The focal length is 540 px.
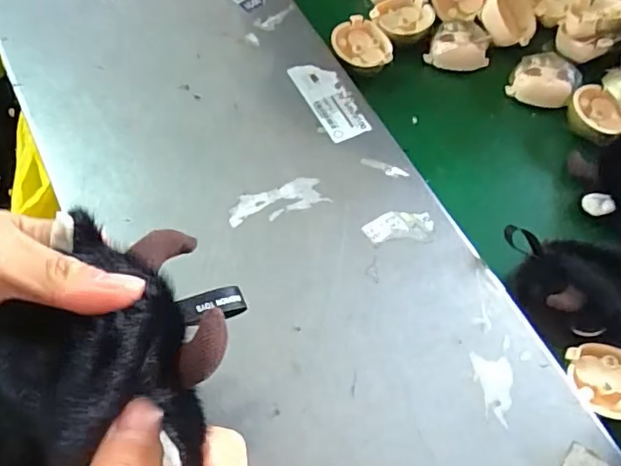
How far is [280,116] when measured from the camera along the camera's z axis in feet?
1.396

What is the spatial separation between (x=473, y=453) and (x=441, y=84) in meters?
0.308

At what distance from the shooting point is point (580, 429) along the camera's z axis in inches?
12.57

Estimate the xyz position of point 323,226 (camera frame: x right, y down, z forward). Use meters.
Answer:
(0.008, -0.004, 0.372)

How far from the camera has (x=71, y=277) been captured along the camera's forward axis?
0.185 m

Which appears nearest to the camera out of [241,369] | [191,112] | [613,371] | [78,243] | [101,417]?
[101,417]

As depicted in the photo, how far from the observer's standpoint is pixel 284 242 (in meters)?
0.366

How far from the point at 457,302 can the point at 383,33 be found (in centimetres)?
24.3

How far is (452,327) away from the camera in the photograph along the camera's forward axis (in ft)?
1.129

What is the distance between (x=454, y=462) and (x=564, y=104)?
0.299m

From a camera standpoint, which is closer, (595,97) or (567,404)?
(567,404)

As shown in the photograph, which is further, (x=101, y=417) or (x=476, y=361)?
(x=476, y=361)

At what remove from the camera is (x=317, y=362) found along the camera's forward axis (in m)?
0.328

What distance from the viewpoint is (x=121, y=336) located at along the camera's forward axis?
17.9cm

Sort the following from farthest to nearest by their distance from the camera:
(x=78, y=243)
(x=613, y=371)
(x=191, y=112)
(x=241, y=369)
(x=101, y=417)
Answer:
(x=191, y=112) → (x=613, y=371) → (x=241, y=369) → (x=78, y=243) → (x=101, y=417)

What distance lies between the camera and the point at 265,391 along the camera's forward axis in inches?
12.39

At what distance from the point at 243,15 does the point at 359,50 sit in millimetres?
101

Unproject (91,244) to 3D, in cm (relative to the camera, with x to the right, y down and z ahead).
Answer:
(-8.5, 0.4, 20.1)

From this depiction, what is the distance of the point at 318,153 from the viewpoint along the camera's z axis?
0.406 metres

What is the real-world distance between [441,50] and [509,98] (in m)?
0.068

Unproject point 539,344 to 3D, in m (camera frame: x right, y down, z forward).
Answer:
(0.141, 0.071, 0.345)

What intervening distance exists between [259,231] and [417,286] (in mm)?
111
